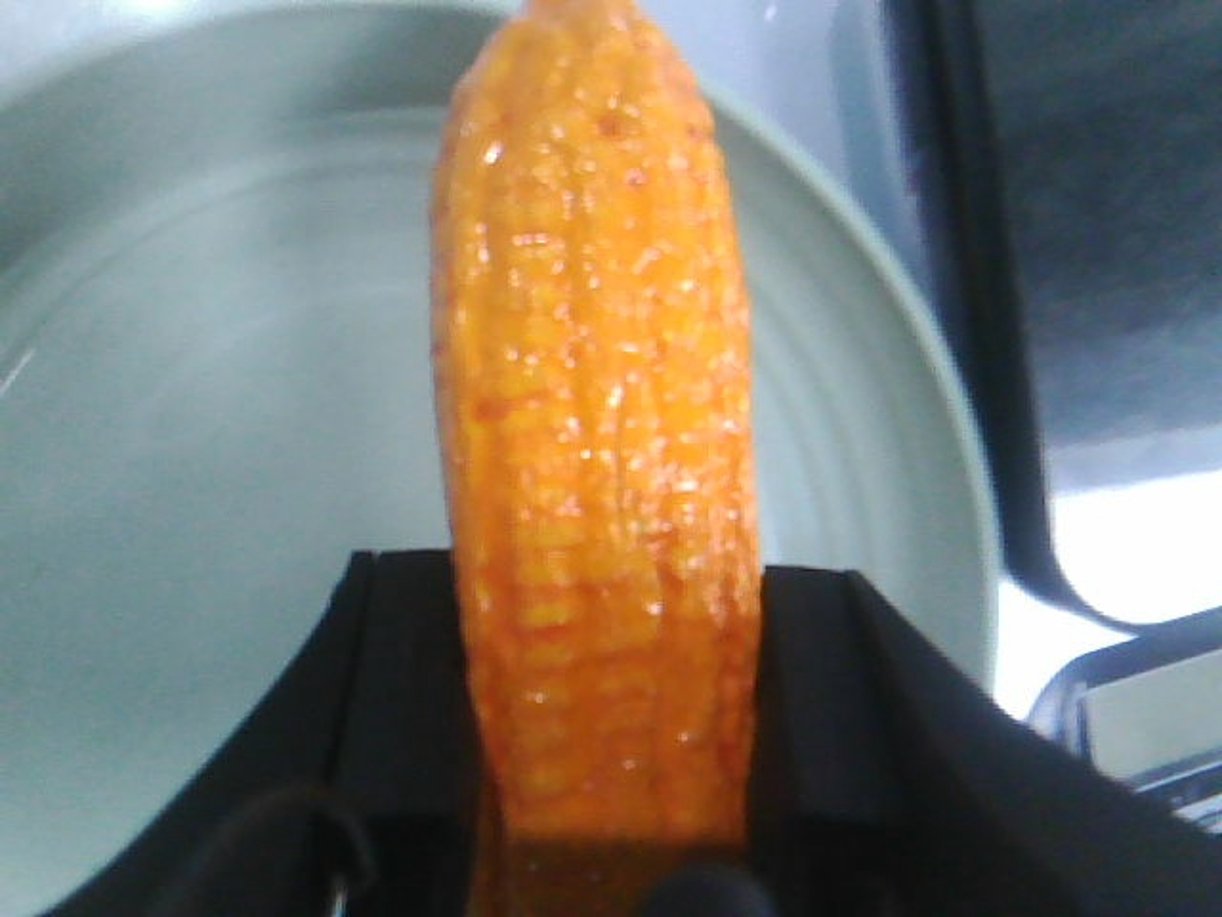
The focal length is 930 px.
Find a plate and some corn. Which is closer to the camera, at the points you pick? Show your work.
Plate: pixel (210, 384), depth ~ 16.1 cm
Corn: pixel (596, 421), depth ~ 9.0 cm
Depths: 9.0 < 16.1
Answer: corn
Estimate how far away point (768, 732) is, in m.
0.09
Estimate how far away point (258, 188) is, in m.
0.16
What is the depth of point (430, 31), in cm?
15.0
